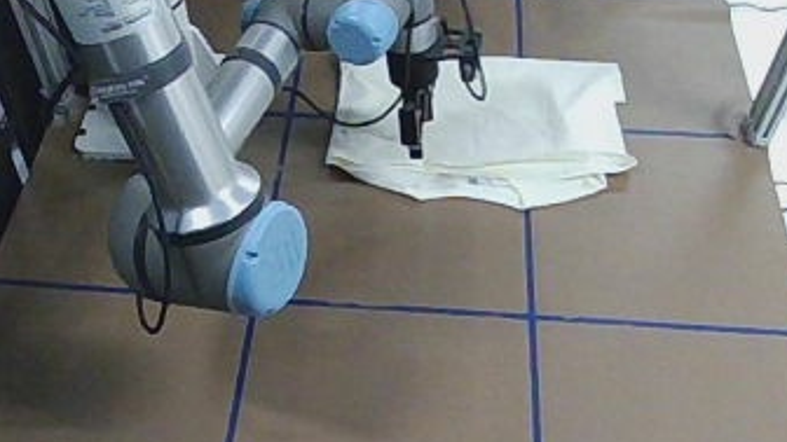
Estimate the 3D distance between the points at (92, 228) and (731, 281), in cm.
96.4
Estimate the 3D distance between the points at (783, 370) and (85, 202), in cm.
106.0
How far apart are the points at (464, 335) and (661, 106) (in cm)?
61.0
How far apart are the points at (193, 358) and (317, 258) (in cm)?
24.4
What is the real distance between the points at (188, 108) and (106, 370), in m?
0.538
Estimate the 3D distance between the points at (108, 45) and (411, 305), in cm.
63.9
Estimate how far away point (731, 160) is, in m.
1.413
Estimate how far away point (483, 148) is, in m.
1.425
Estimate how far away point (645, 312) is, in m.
1.239
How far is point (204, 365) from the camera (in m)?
1.185
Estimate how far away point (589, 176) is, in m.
1.380
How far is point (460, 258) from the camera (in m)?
1.296
